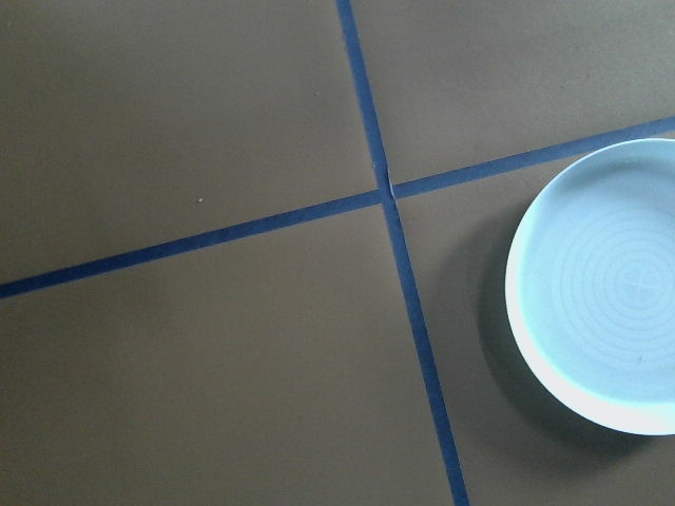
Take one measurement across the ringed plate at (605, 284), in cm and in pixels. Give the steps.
True size ≈ 17.4 cm
Edges: (590, 154), (590, 421)
Apparent size = 421 - 154 = 267 px
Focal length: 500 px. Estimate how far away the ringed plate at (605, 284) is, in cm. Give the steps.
Depth = focal length · true size / apparent size = 500 · 17.4 / 267 = 32.6 cm
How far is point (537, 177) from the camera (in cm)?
34.3
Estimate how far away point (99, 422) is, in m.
0.36
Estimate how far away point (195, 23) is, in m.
0.36
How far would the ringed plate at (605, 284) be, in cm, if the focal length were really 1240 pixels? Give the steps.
Depth = focal length · true size / apparent size = 1240 · 17.4 / 267 = 80.8 cm
